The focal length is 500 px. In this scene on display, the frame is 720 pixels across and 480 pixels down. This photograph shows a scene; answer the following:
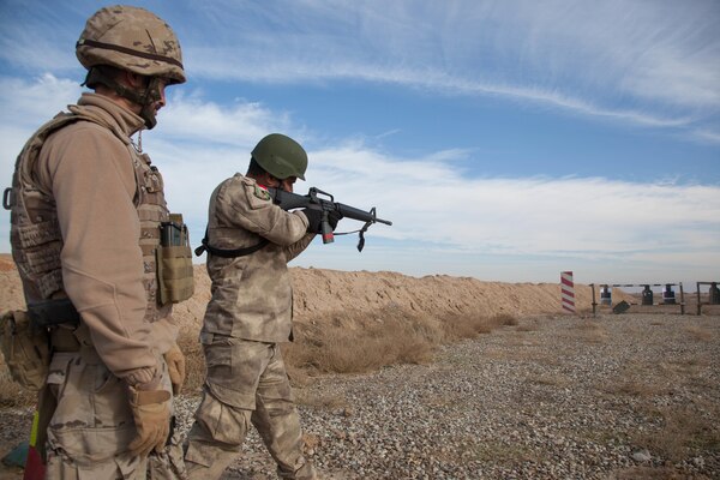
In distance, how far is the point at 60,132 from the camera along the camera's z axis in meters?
1.44

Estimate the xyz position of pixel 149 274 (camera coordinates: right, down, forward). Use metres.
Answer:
(-0.70, 0.11, 1.67)

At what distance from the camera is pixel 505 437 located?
14.0 ft

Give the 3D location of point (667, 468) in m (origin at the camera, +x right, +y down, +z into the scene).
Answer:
(2.16, 1.61, 3.50)

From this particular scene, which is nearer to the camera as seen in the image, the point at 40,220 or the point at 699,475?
the point at 40,220

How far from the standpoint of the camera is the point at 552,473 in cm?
350

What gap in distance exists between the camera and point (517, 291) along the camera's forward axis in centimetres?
2341

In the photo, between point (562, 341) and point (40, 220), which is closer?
point (40, 220)

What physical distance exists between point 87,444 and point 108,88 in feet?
3.70

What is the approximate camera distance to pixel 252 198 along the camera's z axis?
8.64 feet

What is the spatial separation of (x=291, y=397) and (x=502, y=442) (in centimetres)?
219

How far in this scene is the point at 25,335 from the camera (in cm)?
150

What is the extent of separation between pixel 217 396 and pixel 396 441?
206 cm

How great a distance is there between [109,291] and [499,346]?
981 cm

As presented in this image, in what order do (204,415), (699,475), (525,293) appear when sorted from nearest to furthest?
1. (204,415)
2. (699,475)
3. (525,293)

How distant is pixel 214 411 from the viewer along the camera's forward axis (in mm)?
2535

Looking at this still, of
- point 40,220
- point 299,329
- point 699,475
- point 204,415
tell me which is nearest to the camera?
point 40,220

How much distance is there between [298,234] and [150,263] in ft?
3.74

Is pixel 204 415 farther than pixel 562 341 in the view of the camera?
No

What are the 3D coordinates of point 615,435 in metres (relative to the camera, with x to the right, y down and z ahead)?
(2.19, 1.68, 4.28)

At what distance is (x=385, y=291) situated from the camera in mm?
16031

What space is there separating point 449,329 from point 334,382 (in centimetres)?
571

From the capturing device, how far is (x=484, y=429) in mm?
4477
